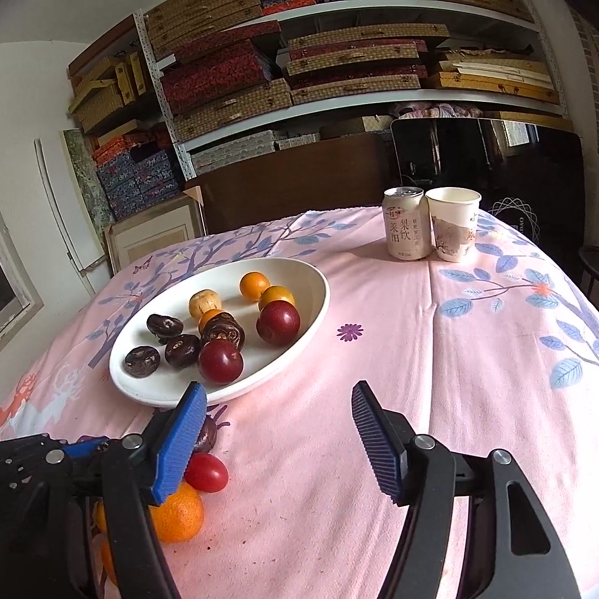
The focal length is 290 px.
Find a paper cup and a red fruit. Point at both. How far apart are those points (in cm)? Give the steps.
Paper cup: at (453, 207), depth ~ 26.4 cm
Red fruit: at (279, 321), depth ~ 25.1 cm
Difference in the image plane ~ 23.6 cm
Depth difference = 26.4 - 25.1 = 1.3 cm
Straight-line distance = sqrt(difference in the image plane**2 + depth difference**2) = sqrt(23.6**2 + 1.3**2) = 23.6 cm
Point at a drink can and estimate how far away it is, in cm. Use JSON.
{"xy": [405, 204], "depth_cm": 30.7}
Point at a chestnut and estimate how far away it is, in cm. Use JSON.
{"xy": [182, 348], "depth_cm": 27.4}
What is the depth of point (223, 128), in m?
1.019
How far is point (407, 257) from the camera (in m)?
0.344
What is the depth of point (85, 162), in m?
1.184
